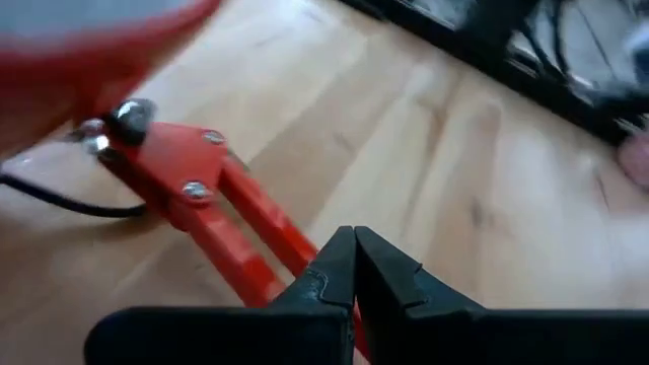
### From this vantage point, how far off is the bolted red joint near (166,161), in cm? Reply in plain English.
Roughly 11.2 cm from the viewpoint.

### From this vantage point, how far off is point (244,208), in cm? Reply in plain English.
Roughly 12.1 cm from the viewpoint.

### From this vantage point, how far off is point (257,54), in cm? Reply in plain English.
Roughly 22.8 cm from the viewpoint.

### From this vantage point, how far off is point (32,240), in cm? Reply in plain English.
Roughly 10.8 cm from the viewpoint.

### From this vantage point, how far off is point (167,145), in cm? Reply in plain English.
Roughly 11.7 cm from the viewpoint.

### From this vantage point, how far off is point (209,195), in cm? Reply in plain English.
Roughly 11.0 cm from the viewpoint.

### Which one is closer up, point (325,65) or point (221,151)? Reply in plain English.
Going with point (221,151).

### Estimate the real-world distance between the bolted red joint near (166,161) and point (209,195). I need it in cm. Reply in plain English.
Around 1.9 cm, point to point.

